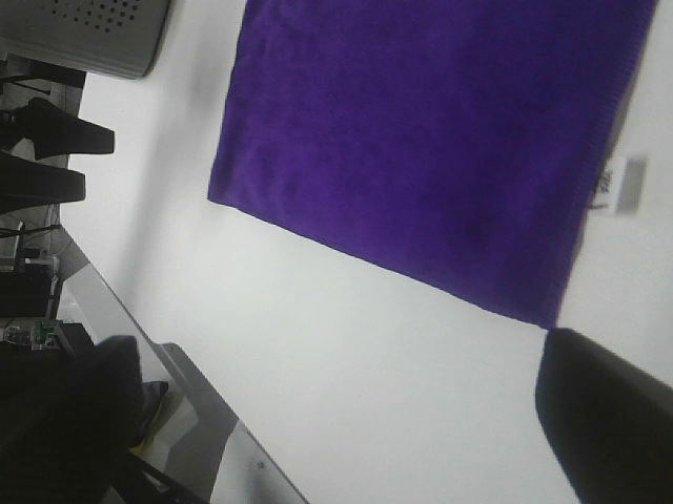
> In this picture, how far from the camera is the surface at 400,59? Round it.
30 cm
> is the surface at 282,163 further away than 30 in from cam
no
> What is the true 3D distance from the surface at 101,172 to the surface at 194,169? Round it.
20 cm
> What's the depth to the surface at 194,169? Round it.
45 cm
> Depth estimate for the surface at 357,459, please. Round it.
31 cm
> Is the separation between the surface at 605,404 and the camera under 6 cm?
no
